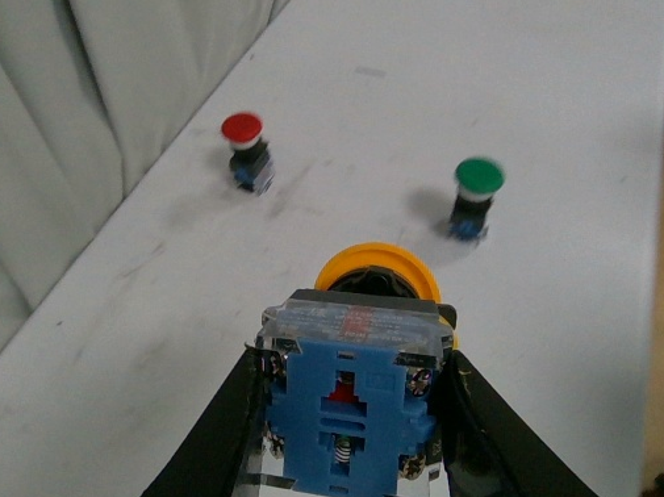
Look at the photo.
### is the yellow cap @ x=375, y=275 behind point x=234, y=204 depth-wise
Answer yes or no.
No

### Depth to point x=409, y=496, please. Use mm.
93 mm

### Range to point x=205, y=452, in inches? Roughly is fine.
3 in

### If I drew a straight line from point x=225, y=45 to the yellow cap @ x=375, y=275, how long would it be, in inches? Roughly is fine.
21 in

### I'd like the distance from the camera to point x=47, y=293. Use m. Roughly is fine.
0.46 m

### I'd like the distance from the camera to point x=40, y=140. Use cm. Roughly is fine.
36 cm

